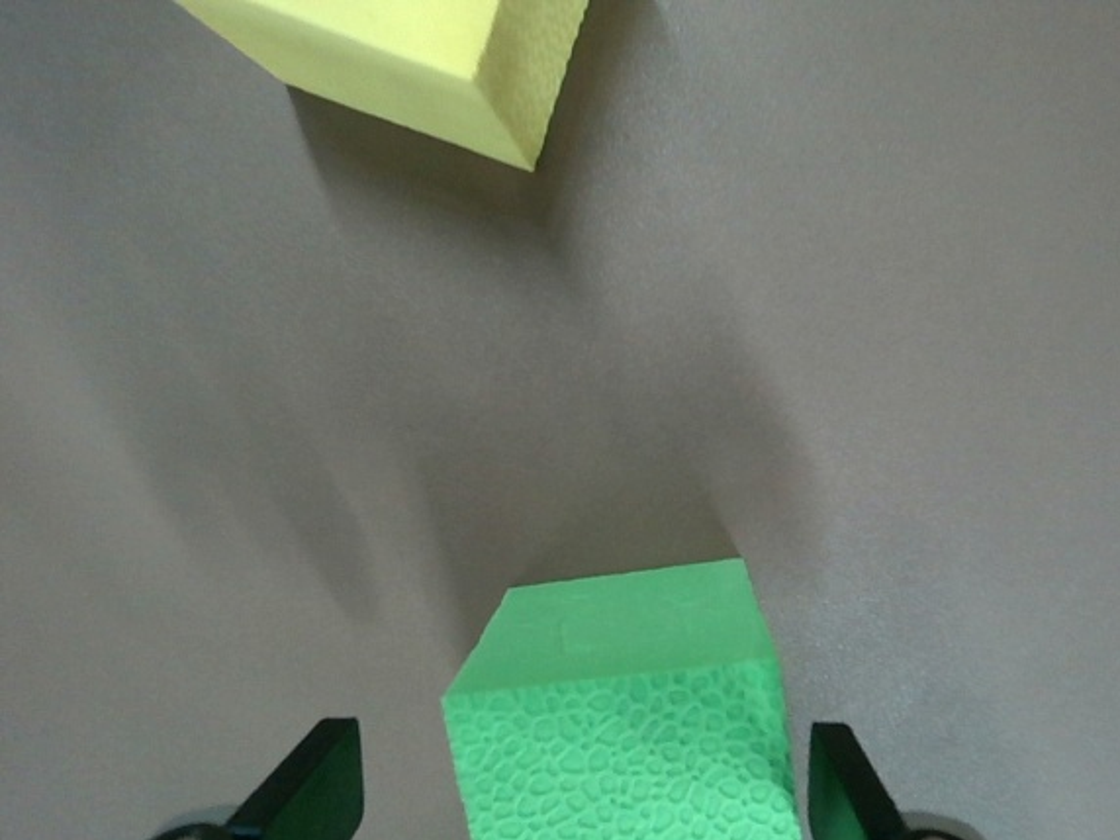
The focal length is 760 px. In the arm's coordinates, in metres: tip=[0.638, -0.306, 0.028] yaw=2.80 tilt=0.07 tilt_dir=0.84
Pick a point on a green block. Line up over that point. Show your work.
Green block: pixel (621, 762)
Where the gripper would land: (585, 765)
Offset right in the picture ≈ 0.010 m
Offset up in the picture ≈ 0.017 m
Picture right, in the arm's axes = (cos(yaw), sin(yaw)) = (cos(2.80), sin(2.80)) = (-0.942, 0.335)
Picture up, in the arm's axes = (-sin(yaw), cos(yaw)) = (-0.335, -0.942)
Move = offset right × picture right + offset up × picture up = 0.010 × (-0.942, 0.335) + 0.017 × (-0.335, -0.942) = (-0.015, -0.013) m
New position = tip + move = (0.638, -0.306) + (-0.015, -0.013) = (0.623, -0.319) m
Distance to move = √((-0.015)² + (-0.013)²) = 0.01985 m
Lined up before the move (within 0.02 m)? 0.01985 < 0.02, so yes
